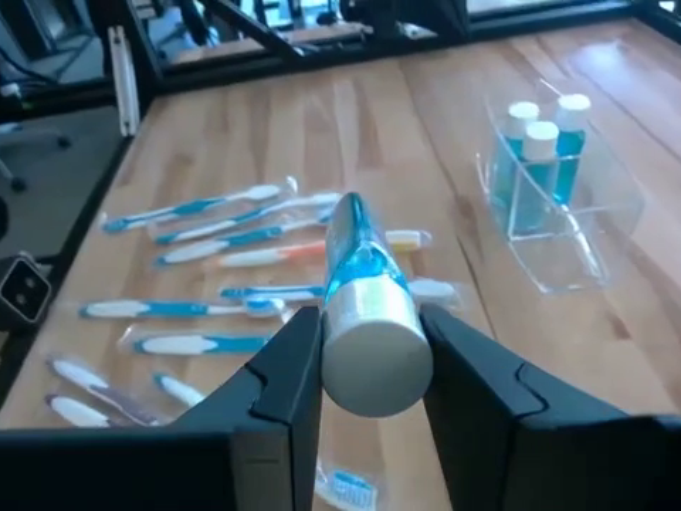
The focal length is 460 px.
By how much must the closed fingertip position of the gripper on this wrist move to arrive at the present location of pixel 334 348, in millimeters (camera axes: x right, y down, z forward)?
(-10, 0, -22)

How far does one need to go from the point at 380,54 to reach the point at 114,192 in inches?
16.60

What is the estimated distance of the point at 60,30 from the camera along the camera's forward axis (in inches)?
130.82

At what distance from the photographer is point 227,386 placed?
0.07 meters

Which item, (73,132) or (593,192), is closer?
(593,192)

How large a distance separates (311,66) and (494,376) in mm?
688

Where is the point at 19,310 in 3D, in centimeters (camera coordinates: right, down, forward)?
(-26.1, 4.4, 36.8)

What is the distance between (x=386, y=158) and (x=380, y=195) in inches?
2.49

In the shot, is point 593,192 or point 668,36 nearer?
point 593,192

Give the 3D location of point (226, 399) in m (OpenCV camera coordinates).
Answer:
(-0.016, 0.020, 0.063)

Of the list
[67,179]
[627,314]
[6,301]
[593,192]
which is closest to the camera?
[627,314]

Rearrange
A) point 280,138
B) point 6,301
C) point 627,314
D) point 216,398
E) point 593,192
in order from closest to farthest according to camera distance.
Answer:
point 216,398
point 627,314
point 6,301
point 593,192
point 280,138

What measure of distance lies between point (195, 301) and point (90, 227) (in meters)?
0.18

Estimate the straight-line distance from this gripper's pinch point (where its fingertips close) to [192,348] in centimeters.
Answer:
27.3

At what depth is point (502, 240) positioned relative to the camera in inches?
15.35

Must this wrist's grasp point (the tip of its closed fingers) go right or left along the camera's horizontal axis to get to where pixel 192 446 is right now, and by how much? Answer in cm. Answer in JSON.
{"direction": "left", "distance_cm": 2.0}

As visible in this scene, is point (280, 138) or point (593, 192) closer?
point (593, 192)

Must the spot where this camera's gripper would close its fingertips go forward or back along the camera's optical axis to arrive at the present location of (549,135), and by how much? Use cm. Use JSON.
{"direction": "forward", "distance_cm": 21.0}

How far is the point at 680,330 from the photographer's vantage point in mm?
309

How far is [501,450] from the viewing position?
0.07m

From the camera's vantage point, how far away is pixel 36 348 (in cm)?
37.4

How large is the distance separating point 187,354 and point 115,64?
48.0 cm

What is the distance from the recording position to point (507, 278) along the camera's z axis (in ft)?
1.18

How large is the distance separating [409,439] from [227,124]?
1.544ft

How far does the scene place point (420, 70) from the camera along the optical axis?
0.64 meters

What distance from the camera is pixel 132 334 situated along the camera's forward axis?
1.214 ft

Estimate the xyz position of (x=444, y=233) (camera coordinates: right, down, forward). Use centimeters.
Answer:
(9.1, -1.9, 40.5)
